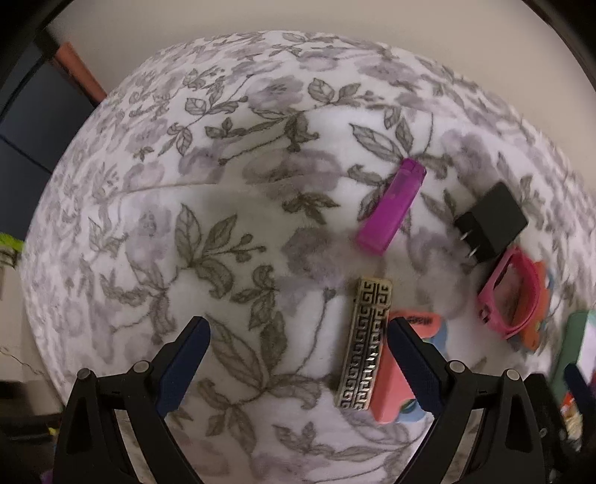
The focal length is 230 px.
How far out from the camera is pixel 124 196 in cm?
17.7

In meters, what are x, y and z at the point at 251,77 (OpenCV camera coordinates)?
(-0.055, -0.215, 0.210)

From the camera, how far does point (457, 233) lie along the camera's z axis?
0.139 metres

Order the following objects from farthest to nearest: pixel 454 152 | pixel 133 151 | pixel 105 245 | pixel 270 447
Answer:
pixel 133 151, pixel 105 245, pixel 454 152, pixel 270 447

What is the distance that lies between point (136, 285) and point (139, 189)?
10.1cm

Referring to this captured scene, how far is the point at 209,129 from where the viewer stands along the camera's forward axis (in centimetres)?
19.3

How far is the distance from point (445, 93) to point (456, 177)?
0.132 meters

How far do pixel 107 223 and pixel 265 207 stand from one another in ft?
0.608

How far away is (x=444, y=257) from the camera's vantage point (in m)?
0.137

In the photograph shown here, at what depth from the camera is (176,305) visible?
6.01 inches

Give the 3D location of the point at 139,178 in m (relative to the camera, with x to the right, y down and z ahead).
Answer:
(-0.169, -0.083, 0.193)

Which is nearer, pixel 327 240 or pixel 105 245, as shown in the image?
pixel 327 240

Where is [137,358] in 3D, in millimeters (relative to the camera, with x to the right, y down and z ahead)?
(-136, 88, 146)

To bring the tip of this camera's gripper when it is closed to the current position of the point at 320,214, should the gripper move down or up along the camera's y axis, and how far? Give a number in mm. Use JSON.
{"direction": "up", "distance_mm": 63}

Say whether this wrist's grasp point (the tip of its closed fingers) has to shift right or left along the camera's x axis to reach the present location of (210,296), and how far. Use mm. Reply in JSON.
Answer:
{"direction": "left", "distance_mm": 60}

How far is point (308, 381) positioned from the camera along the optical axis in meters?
0.130

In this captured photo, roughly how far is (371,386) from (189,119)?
0.297 metres

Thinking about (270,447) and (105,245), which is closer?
(270,447)

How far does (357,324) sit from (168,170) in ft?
0.695

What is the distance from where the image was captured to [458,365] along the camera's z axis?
64mm

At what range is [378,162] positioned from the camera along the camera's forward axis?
160 mm

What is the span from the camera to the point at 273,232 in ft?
0.515

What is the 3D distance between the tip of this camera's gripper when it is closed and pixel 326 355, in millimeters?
33

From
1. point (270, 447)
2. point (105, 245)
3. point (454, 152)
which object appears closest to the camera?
point (270, 447)

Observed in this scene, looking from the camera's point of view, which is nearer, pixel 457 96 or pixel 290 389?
pixel 290 389

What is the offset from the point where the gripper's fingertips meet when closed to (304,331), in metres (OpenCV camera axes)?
(0.005, 0.013, 0.008)

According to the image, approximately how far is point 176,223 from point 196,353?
4.59 inches
